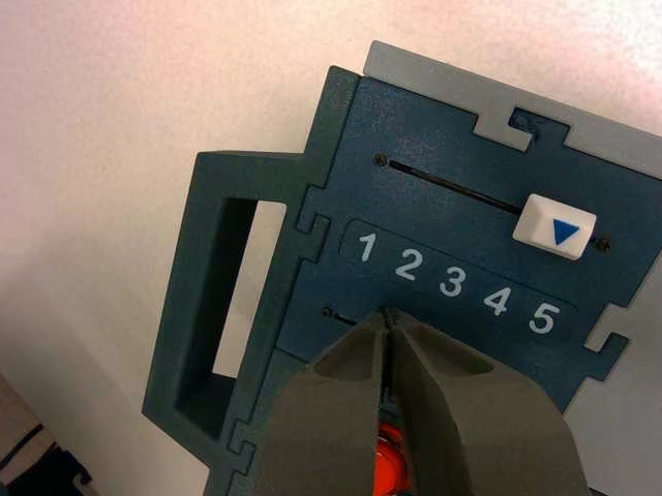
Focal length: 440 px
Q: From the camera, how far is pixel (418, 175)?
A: ~13.3 cm
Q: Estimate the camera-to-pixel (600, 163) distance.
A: ~11.8 cm
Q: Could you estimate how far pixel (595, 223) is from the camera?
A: ~12.2 cm
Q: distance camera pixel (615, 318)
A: ~12.6 cm
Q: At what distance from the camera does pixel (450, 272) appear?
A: ~13.7 cm
